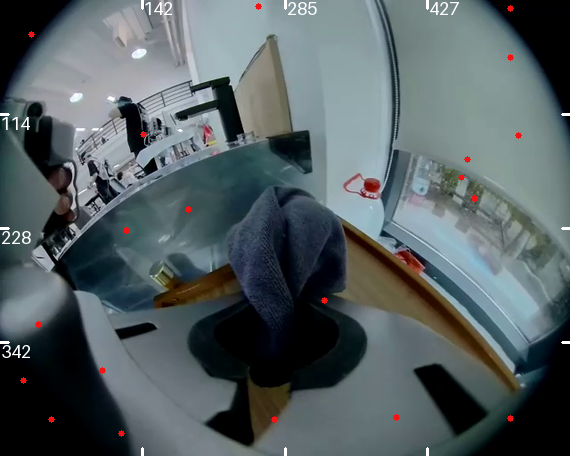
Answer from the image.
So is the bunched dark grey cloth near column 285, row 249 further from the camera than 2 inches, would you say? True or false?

true

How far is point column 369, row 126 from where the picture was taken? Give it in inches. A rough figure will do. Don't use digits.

eight inches

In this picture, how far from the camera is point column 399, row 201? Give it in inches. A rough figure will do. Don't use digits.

seventeen inches

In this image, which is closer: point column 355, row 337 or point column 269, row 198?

point column 355, row 337

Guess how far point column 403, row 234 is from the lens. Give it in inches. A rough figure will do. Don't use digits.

seventeen inches

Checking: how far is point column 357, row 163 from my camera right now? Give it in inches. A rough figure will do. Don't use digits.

ten inches

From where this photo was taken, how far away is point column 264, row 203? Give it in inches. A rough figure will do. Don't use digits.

four inches

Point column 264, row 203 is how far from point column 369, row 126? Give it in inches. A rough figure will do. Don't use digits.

eleven inches

